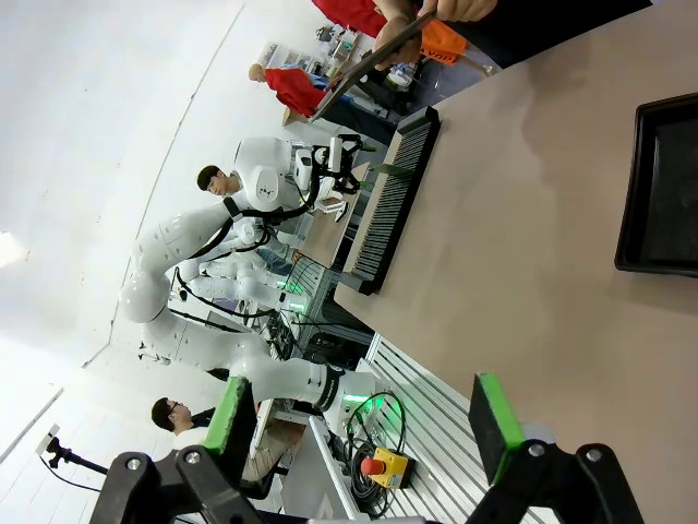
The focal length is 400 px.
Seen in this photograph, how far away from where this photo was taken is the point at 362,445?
951mm

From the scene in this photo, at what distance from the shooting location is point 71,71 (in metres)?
3.732

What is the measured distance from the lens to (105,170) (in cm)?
419.0

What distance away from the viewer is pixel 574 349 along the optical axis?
36.0 centimetres

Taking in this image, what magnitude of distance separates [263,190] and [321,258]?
54.95 inches

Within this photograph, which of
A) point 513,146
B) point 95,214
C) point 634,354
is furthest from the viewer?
point 95,214

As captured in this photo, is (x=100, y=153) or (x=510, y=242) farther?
(x=100, y=153)

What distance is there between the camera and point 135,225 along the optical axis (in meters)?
4.479

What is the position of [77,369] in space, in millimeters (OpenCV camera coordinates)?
(-3216, 1174, 3745)

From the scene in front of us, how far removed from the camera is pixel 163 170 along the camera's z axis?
4464 millimetres

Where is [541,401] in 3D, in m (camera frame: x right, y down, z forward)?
(0.208, 0.143, 0.377)

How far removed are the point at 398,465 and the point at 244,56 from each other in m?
5.133

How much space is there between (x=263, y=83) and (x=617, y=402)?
5.225m

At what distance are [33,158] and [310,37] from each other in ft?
13.400

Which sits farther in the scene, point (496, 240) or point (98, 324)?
point (98, 324)

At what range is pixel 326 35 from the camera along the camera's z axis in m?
4.635

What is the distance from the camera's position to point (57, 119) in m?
3.801

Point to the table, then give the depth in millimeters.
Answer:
[513,296], 484 millimeters
